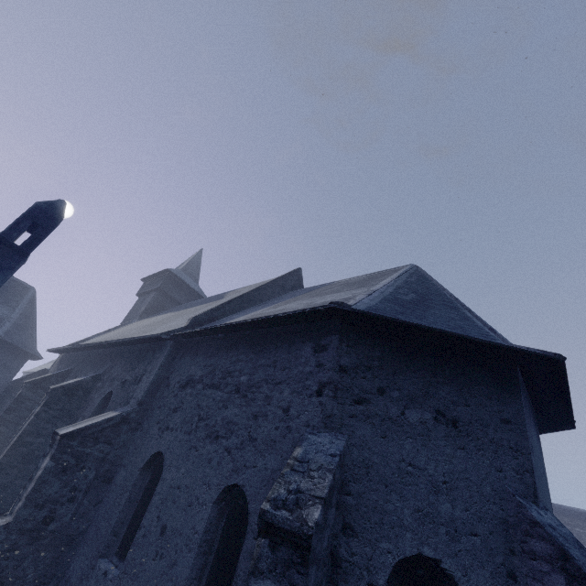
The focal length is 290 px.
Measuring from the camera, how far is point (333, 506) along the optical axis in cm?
393

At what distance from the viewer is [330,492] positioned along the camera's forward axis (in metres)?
3.74

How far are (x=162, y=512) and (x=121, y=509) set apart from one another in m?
1.59

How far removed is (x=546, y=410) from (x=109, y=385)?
12.8m

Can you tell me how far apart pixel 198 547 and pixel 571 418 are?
8.06m

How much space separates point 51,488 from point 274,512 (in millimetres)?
6420

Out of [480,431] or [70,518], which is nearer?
[480,431]

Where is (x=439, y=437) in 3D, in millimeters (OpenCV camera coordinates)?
(2375, 2346, 4766)

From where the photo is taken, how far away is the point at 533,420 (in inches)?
246

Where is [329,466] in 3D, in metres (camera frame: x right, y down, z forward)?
(0.50, 2.38, 4.02)

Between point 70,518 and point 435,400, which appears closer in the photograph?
point 435,400

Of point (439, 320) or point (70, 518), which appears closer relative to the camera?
point (439, 320)

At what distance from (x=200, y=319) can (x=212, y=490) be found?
580 cm

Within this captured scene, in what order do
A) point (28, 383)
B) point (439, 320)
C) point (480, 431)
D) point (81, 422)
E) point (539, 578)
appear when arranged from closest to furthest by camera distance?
point (539, 578) < point (480, 431) < point (439, 320) < point (81, 422) < point (28, 383)

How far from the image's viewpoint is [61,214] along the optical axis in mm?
14594

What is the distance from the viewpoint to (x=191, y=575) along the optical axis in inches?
186

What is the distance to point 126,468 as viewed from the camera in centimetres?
737

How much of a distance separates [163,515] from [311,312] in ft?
16.1

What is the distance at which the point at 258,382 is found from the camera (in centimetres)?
630

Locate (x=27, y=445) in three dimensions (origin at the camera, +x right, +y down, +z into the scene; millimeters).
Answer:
(-8580, 4935, 9484)

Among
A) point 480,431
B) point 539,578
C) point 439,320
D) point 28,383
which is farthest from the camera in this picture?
point 28,383

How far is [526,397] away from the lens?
5.99 m

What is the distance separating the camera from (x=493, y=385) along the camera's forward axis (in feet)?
17.3
